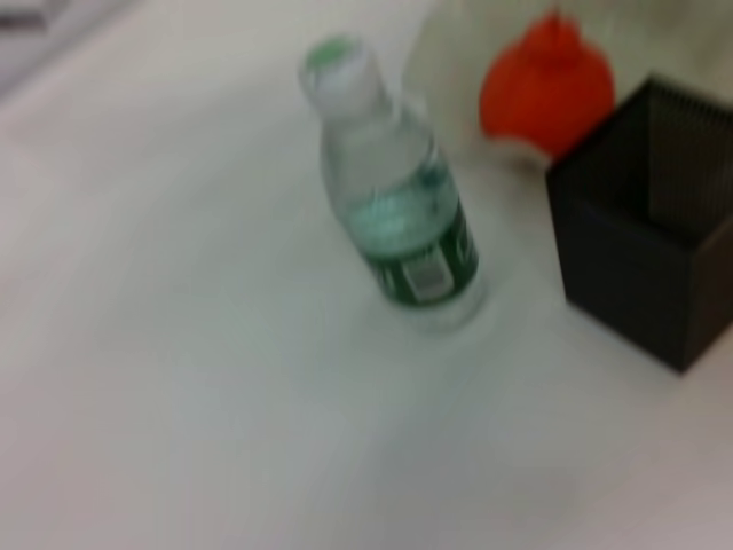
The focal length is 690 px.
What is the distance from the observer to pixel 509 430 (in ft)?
1.145

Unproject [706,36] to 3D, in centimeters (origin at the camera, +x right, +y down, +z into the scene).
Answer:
(20.3, -14.7, 42.8)

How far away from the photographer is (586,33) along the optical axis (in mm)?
496

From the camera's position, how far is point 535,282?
395 mm

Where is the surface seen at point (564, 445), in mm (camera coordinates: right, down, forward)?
(91, 81, 336)

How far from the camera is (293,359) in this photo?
0.418m

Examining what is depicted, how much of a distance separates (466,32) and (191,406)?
30.9cm

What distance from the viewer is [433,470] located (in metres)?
0.349

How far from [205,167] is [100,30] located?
311 mm

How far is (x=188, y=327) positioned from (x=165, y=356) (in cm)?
2.4

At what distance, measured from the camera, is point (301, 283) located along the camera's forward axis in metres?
0.452

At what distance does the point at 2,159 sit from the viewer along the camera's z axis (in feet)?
2.181

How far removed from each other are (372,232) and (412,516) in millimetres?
140

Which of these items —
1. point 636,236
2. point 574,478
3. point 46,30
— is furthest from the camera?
point 46,30

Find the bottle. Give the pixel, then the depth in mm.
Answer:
[394,218], 313 mm

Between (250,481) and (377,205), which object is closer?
(377,205)

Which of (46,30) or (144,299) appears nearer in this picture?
(144,299)

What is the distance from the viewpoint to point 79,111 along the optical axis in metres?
0.675
